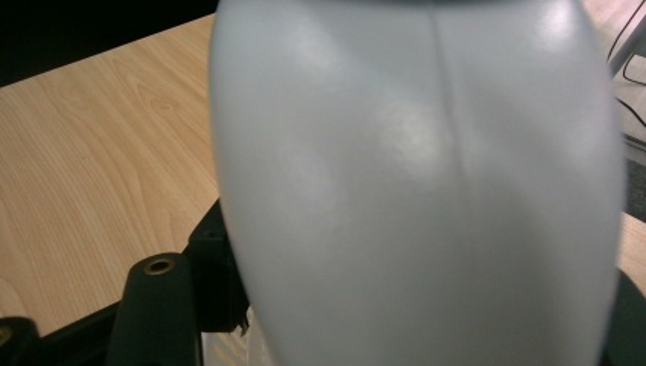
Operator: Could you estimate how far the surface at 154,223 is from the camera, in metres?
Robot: 0.259 m
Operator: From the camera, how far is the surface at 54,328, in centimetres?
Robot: 20.9 cm
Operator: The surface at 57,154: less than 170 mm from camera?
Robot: no
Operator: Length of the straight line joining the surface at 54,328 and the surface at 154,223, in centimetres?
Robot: 8.8 cm
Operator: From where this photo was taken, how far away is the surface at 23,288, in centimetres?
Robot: 22.6 cm
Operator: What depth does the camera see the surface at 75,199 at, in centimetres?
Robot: 27.4 cm
